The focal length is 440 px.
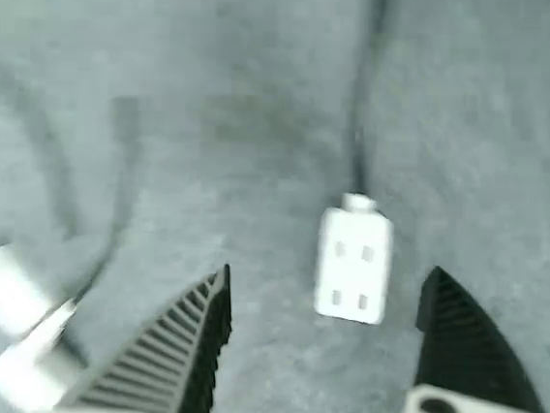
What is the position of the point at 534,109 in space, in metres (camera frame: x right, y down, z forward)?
(0.117, -0.044, 0.198)

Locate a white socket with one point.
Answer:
[352, 264]

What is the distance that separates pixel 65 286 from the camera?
27.5 centimetres

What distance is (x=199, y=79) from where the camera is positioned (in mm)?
239

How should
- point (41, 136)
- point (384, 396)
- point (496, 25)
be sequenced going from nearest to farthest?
point (496, 25) → point (384, 396) → point (41, 136)

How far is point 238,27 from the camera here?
0.230m

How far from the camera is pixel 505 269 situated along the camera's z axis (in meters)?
0.207

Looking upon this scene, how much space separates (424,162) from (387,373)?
109 millimetres

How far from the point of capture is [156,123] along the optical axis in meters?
0.249

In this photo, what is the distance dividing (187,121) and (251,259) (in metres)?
0.084

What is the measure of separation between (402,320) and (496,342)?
0.135 m

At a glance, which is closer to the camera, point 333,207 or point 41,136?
point 333,207

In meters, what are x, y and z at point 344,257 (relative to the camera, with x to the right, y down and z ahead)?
(0.033, 0.024, 0.208)

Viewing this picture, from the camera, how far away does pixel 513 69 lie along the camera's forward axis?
7.82 inches

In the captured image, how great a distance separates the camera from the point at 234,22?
9.06 inches

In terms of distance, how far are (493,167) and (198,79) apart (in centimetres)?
15.7

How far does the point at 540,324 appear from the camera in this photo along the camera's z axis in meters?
0.205

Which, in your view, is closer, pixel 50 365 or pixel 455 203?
pixel 455 203
